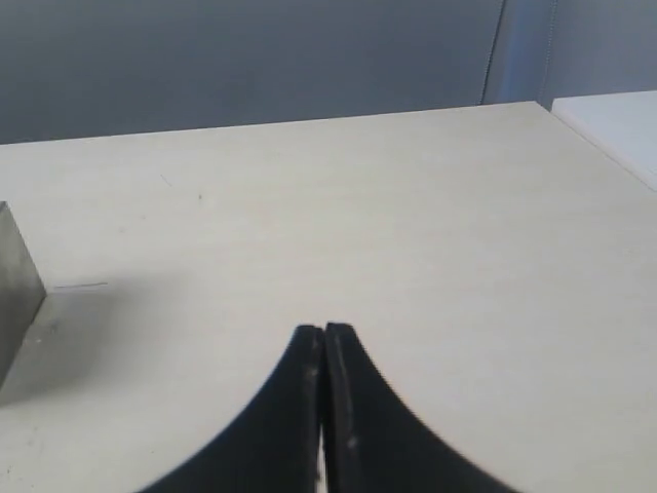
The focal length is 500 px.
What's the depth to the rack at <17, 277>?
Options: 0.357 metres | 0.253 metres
0.357 metres
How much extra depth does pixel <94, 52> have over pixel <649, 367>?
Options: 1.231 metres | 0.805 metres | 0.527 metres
0.527 metres
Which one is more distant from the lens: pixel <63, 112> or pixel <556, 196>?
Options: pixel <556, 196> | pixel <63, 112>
pixel <63, 112>
